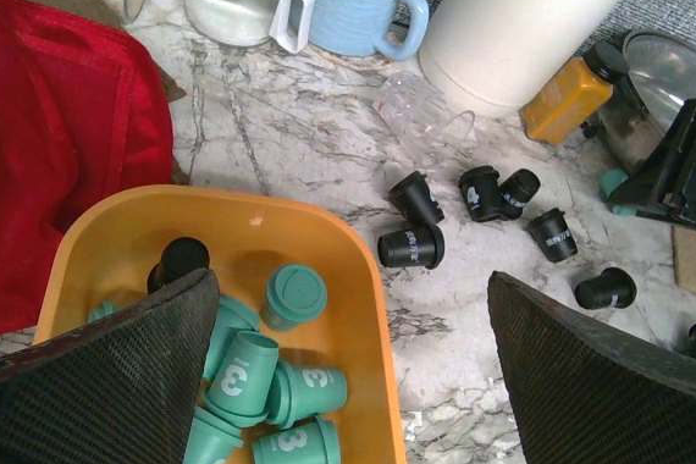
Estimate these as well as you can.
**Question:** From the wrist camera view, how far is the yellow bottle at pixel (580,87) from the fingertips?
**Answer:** Roughly 40.3 centimeters

